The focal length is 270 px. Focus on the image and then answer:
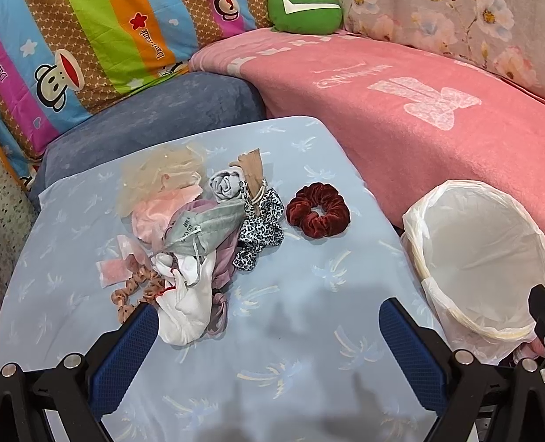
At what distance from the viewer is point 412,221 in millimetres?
297

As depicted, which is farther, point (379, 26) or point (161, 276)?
point (379, 26)

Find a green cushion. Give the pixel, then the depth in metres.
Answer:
(304, 8), 0.947 metres

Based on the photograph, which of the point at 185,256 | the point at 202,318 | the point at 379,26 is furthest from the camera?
the point at 379,26

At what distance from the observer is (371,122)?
0.474 metres

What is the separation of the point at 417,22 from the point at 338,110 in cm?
72.3

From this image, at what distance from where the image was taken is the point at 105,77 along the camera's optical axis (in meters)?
0.746

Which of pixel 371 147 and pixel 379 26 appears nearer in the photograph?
pixel 371 147

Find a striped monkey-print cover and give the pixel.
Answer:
(79,21)

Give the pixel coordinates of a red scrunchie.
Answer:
(318, 210)

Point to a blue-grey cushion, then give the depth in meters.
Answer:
(158, 113), 0.707 meters

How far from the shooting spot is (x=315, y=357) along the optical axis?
22.8cm

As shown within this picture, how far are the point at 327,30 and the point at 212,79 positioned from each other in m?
0.635

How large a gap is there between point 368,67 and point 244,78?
38.2 cm

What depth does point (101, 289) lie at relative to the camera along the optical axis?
30.2cm

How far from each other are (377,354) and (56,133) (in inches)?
44.21

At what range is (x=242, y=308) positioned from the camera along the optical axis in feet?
0.881

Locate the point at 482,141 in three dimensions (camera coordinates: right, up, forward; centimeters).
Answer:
(38.2, 14.5, 36.5)

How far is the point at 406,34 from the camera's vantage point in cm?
82.0

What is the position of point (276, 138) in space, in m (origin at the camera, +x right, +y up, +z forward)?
(0.007, 0.154, 0.488)

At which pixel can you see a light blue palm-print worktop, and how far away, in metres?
(290, 381), 0.214 metres

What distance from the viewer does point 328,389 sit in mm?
205
